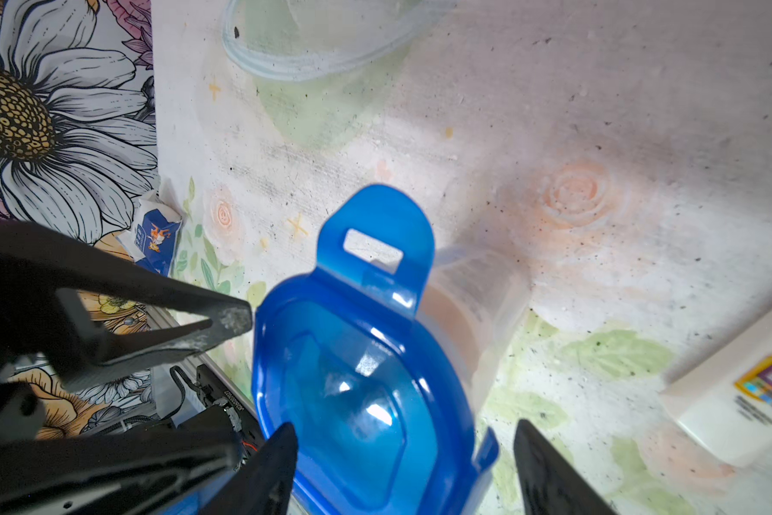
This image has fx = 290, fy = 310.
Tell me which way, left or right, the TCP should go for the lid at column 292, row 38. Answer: Hmm, left.
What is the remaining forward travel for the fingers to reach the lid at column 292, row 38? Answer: 25 cm from the fingertips.
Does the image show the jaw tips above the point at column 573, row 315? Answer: No.
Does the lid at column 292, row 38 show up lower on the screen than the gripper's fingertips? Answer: No.
